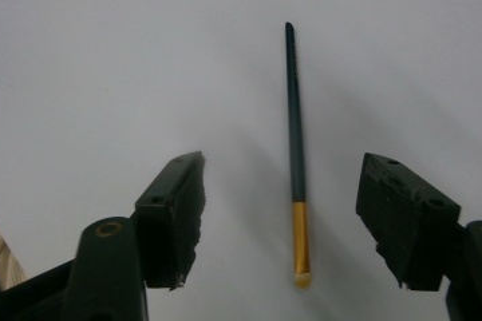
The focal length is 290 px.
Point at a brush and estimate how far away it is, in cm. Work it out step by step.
Location: (296, 154)
Endpoints: (293, 29), (302, 287)
Size in the image = sqrt((302 - 293)**2 + (287 - 29)**2) = 258 px
Physical size ~ 14.9 cm
Distance from the camera = focal length * physical size / size in the image = 290 * 14.9 / 258 = 16.7 cm
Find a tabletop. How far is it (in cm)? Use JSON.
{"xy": [103, 80], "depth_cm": 18.3}
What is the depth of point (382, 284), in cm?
15.0
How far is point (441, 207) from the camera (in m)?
0.068
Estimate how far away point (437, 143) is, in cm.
16.0
